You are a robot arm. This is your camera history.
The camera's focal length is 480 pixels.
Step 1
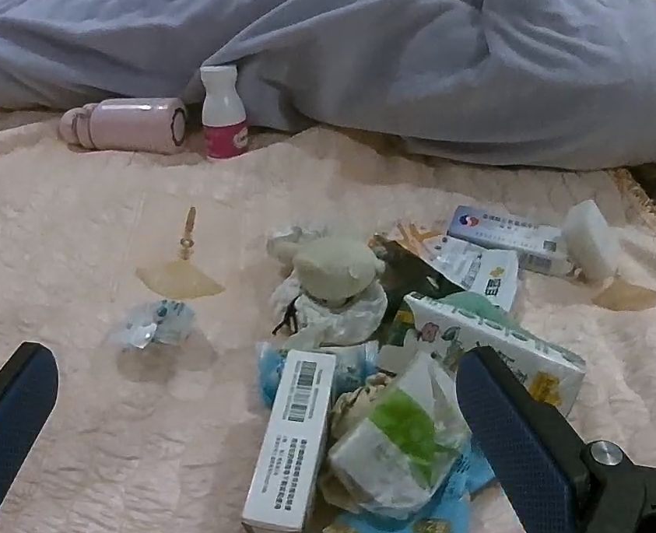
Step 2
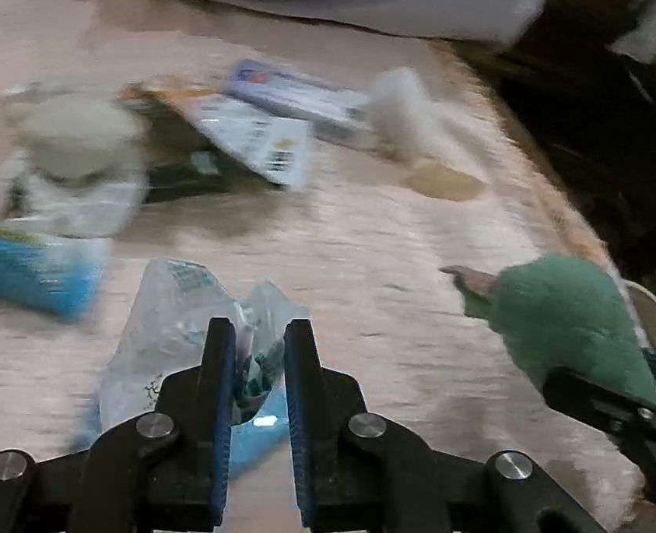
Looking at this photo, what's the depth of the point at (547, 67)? I'd say 51.3 in.
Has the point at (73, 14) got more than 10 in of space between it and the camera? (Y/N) Y
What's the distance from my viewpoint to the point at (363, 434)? Close to 3.1 in.
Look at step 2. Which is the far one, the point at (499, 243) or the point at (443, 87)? The point at (443, 87) sits farther back.
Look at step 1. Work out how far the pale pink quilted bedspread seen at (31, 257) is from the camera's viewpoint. Somewhere near 14.6 in.
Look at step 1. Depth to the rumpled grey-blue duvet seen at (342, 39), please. About 17.2 in from the camera.
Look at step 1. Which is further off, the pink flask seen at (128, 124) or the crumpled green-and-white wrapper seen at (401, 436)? The pink flask is further.
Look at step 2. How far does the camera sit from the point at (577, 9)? 44.2 in from the camera.
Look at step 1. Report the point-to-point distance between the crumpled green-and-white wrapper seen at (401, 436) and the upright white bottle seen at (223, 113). Around 15.4 in.
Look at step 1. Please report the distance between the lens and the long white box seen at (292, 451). Roughly 8.5 in from the viewpoint.
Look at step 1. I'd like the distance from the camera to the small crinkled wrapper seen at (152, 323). About 12.2 in.
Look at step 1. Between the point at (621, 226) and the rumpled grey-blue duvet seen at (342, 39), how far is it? Estimated: 13.4 in.
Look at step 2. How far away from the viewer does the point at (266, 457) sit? Depth: 8.0 in.
